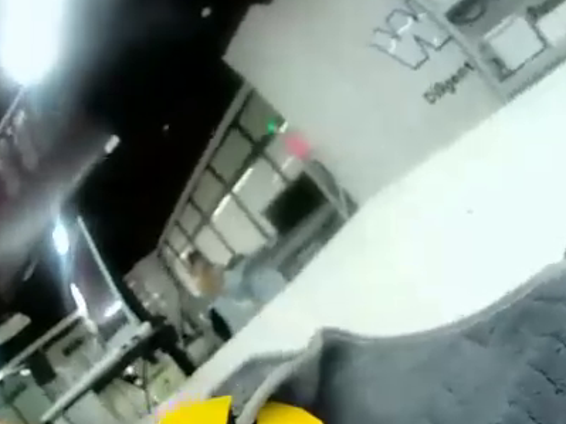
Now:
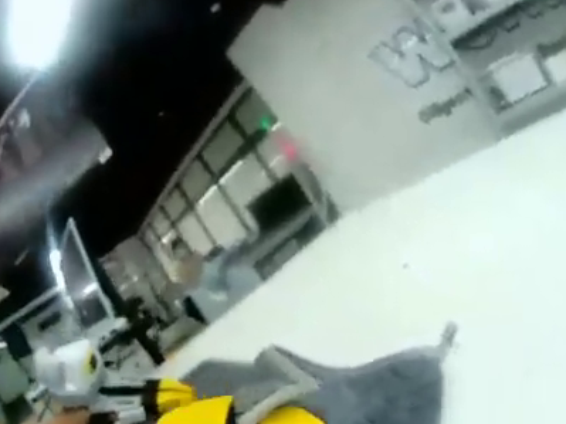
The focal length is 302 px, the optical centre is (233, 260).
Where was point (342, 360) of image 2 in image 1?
[433, 323]
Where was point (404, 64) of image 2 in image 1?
[402, 47]
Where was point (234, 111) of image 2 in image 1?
[239, 117]
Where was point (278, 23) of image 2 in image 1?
[271, 22]
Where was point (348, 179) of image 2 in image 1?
[362, 170]
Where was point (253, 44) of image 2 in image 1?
[248, 47]
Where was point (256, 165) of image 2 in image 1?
[267, 169]
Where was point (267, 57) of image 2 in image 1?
[265, 58]
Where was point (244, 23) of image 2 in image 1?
[237, 26]
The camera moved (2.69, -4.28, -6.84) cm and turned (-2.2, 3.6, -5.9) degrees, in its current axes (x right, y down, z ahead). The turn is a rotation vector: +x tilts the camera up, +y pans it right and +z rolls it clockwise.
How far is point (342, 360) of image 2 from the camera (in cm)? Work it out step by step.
Same point in image 1: (433, 323)
Lens distortion: too large to triangulate
Depth by eye ≈ 26.6 cm
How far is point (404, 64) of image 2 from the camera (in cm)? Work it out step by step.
Same point in image 1: (402, 47)
Lens distortion: too large to triangulate
Depth by eye ≈ 171.7 cm
